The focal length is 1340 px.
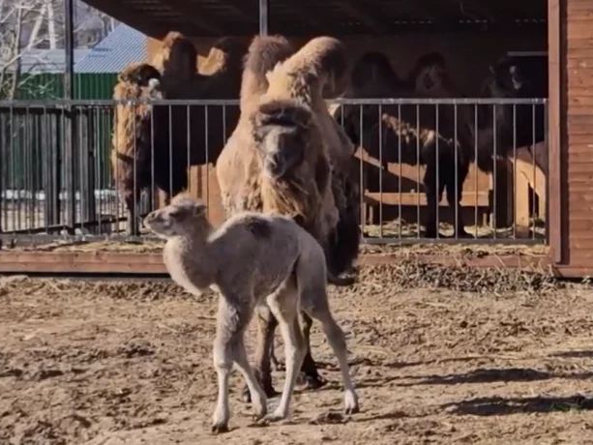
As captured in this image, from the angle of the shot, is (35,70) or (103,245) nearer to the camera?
(103,245)

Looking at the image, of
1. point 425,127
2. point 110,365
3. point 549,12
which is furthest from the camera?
point 425,127

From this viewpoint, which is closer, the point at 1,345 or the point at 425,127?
the point at 1,345

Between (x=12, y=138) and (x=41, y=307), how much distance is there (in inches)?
93.5

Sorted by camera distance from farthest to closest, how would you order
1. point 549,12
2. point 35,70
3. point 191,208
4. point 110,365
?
point 35,70, point 549,12, point 110,365, point 191,208

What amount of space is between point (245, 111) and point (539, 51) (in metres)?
8.90

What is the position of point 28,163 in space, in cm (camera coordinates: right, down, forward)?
(-266, -58, 1329)

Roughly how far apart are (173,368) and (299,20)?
31.4 ft

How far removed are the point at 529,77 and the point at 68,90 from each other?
4988 millimetres

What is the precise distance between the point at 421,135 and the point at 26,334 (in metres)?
5.64

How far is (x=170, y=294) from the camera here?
1149 centimetres

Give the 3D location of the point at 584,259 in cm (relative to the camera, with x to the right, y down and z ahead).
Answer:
(242, 31, 1119)

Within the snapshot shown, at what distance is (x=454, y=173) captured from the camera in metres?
13.5

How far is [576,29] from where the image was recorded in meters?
11.1

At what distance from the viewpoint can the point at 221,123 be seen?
1430 cm

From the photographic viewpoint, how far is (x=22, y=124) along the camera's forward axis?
44.9 ft

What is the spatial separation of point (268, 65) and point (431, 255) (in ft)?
12.2

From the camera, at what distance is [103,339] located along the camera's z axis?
925 cm

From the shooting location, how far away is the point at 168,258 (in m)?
5.96

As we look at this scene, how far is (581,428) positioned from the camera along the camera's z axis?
619 centimetres

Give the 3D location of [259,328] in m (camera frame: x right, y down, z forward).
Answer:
(-0.19, 0.56, 7.05)

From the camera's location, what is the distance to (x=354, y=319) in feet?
32.5

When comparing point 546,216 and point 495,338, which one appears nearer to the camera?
point 495,338
